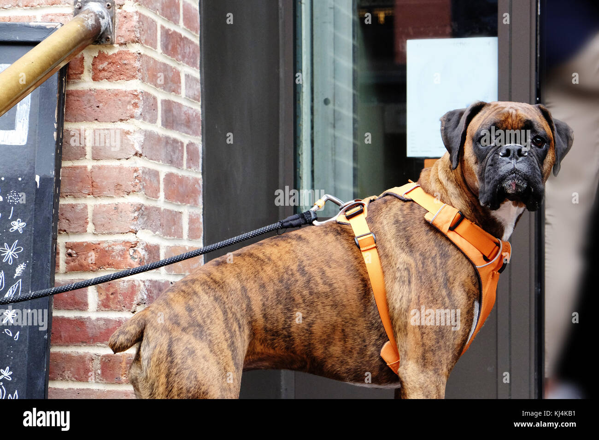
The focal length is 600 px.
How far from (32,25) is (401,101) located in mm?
2025

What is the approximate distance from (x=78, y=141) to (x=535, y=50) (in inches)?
99.0

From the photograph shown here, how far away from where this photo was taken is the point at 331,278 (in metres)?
2.33

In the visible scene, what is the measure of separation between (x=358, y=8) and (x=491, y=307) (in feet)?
6.95

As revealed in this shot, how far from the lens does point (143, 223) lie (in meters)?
2.91

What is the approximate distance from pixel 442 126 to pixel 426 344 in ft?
2.92

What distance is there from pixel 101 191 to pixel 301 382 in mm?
1606

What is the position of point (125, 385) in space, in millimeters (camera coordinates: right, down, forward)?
(-820, 777, 2828)

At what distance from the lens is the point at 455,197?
7.76 feet

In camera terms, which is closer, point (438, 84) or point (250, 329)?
point (250, 329)

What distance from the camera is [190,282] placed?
7.36ft

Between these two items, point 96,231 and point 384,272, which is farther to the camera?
point 96,231

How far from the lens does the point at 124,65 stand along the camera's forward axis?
9.56 ft

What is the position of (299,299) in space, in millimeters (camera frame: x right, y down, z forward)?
(-1, 302, 2281)

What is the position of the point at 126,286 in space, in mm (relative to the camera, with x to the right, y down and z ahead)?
(-823, 318, 2867)

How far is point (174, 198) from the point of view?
3209 millimetres

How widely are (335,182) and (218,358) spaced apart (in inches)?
73.7

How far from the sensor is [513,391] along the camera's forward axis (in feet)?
11.0

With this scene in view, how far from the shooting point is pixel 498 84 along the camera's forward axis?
11.2 feet

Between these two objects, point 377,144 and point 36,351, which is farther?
point 377,144

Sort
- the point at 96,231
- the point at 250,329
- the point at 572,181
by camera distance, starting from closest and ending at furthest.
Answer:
the point at 250,329 < the point at 96,231 < the point at 572,181

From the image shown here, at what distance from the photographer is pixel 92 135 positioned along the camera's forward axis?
2.93 meters

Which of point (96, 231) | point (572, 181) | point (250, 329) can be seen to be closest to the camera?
point (250, 329)
